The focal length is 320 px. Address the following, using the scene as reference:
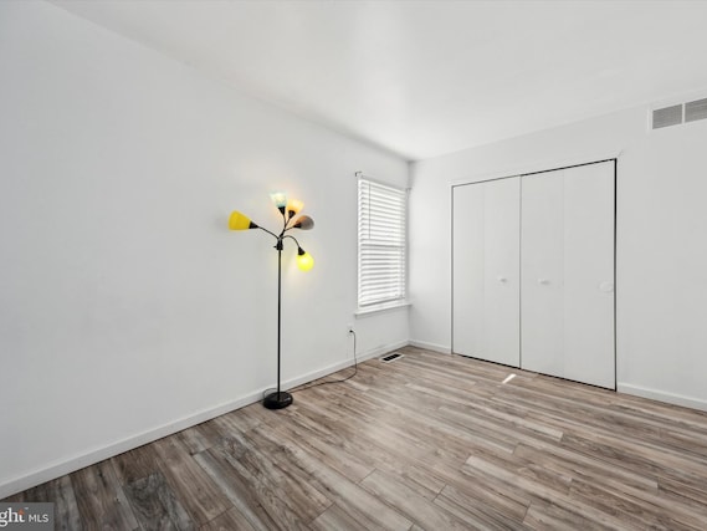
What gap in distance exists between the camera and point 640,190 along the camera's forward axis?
285 centimetres

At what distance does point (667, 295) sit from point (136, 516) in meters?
4.13

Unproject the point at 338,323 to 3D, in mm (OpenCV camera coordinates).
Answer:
(-158, 663, 3646)

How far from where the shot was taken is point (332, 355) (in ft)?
11.8

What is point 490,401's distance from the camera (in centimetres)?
283

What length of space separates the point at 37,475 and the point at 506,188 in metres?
4.51

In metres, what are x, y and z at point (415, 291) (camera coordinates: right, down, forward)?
(0.91, 0.38, 4.59)

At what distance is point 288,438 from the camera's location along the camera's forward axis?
90.8 inches

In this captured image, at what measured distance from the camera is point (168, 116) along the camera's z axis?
2369 mm

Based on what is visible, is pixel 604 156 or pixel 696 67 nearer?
pixel 696 67

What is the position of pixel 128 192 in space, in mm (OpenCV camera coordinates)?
(-1488, -487, 2196)

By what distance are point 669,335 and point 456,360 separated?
2034mm

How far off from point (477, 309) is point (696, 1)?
10.0 ft

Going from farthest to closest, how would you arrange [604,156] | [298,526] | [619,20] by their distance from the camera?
[604,156], [619,20], [298,526]

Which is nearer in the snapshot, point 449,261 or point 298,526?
point 298,526

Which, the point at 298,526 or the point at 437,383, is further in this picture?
the point at 437,383

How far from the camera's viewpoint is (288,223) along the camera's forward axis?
308 centimetres

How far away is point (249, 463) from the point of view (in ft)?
6.68

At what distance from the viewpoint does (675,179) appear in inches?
105

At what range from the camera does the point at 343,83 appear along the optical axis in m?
2.62

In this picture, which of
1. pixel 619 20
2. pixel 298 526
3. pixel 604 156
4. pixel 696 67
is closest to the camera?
pixel 298 526

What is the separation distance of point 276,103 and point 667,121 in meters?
3.48

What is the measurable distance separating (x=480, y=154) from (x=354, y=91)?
1.97m
